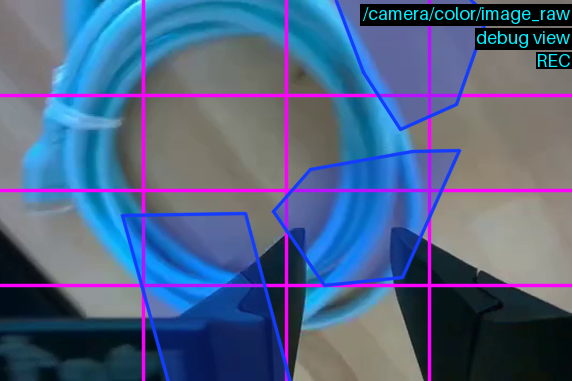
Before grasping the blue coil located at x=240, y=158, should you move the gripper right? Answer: No.
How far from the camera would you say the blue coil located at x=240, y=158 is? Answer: 0.141 metres.
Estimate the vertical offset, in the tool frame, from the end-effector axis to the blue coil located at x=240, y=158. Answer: Up by 0.017 metres.
